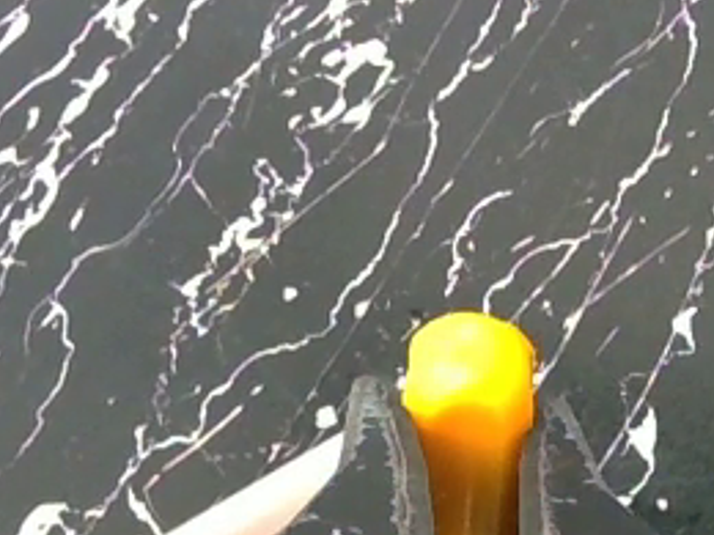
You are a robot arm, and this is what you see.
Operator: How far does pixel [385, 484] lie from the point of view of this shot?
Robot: ~4.1 inches
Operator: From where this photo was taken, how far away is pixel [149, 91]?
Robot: ~16.8 inches
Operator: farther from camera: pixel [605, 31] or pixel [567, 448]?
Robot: pixel [605, 31]
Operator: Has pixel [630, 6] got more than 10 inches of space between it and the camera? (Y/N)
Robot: Y
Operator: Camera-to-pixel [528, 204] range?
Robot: ~12.7 inches
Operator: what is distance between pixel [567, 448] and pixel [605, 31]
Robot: ~10.4 inches
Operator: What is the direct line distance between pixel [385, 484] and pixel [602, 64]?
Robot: ~10.5 inches
